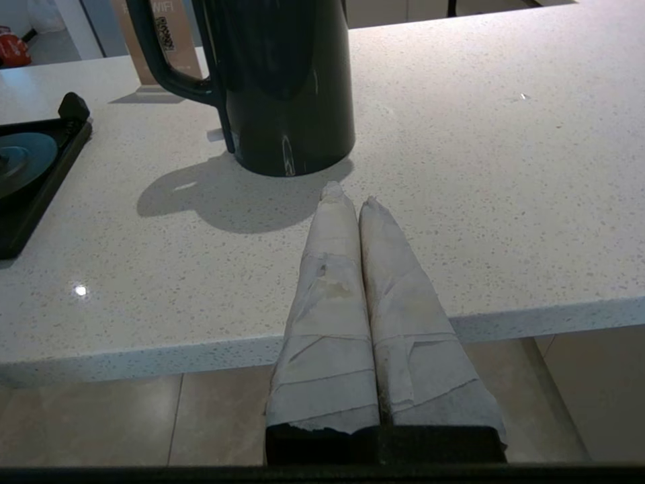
In this photo, of pixel (218, 457) and the kettle located at (284, 81), the more distant one is pixel (218, 457).
In this photo, of pixel (121, 345) and pixel (134, 392), the more distant one is pixel (134, 392).
In this photo, of pixel (6, 45) and pixel (195, 303), the more distant one is pixel (6, 45).
